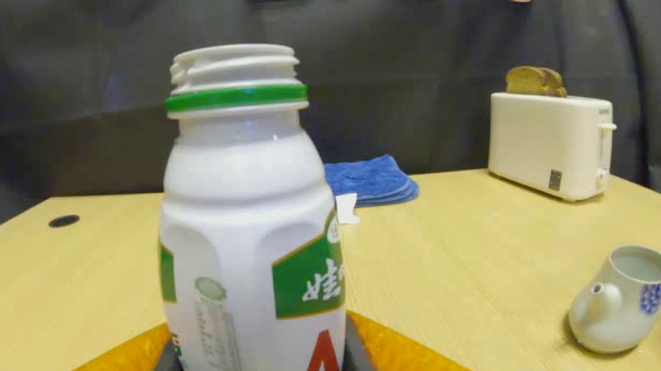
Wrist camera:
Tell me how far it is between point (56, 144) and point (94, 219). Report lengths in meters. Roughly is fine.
0.23 meters
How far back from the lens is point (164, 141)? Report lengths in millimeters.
583 millimeters
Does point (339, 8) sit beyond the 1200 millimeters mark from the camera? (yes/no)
no
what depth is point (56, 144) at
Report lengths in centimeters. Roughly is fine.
54 centimeters
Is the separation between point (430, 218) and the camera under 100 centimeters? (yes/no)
yes
